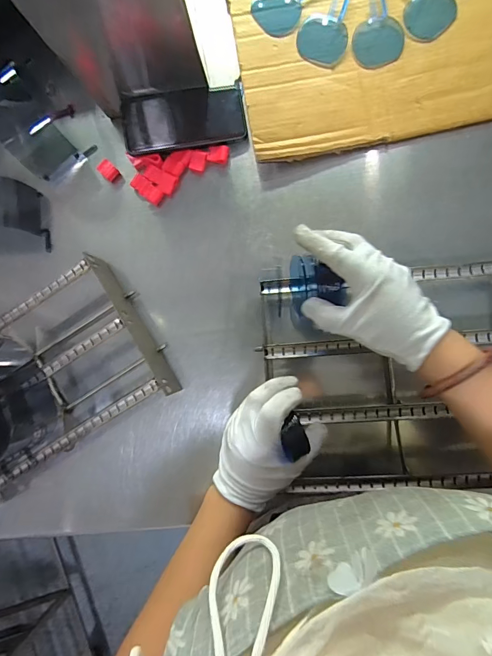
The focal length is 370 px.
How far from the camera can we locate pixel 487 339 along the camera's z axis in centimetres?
39.7

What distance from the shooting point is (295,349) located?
0.420m

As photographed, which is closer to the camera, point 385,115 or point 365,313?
point 365,313

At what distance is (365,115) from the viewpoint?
0.477 m

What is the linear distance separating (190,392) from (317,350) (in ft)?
0.598

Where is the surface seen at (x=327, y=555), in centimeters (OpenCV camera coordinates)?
(5.0, 14.1, 22.7)

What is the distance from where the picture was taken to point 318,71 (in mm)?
481

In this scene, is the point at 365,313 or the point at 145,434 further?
the point at 145,434

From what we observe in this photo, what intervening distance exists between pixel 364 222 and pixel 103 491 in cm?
49.8

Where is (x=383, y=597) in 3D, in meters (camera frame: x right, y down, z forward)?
(0.072, 0.141, 0.191)

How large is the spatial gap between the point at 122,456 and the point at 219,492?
0.174m

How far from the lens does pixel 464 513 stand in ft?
0.697

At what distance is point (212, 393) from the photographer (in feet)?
1.593

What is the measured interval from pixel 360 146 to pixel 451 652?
1.644 ft

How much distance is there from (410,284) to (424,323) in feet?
0.128

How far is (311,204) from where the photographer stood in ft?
1.591

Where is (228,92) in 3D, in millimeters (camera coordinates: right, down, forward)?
(-24, -322, 500)

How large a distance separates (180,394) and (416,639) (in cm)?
35.8

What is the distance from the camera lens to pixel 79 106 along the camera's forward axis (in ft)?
1.805

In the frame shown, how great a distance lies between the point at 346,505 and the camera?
0.266 m
